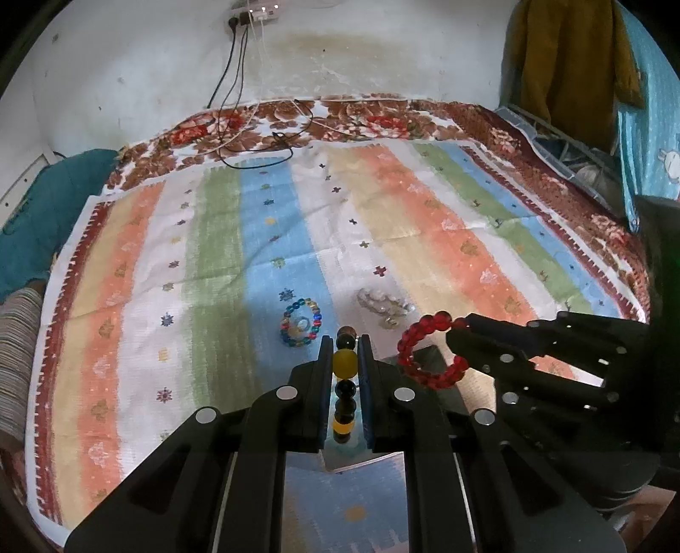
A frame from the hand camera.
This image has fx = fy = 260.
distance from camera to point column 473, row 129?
Roughly 843 millimetres.
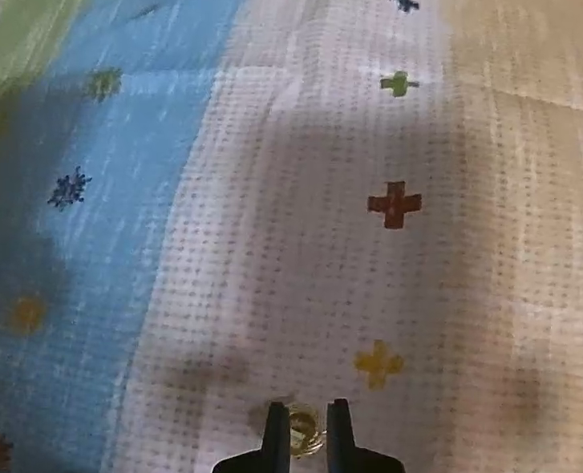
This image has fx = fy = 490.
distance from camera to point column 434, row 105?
Roughly 195 millimetres.
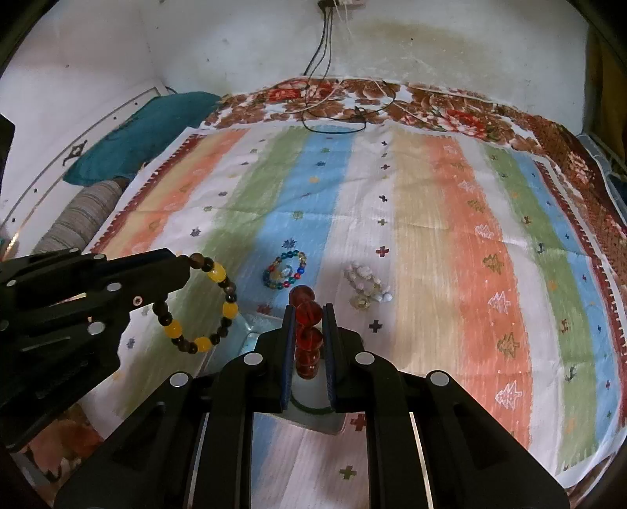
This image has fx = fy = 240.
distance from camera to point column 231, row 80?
Roughly 845 millimetres.
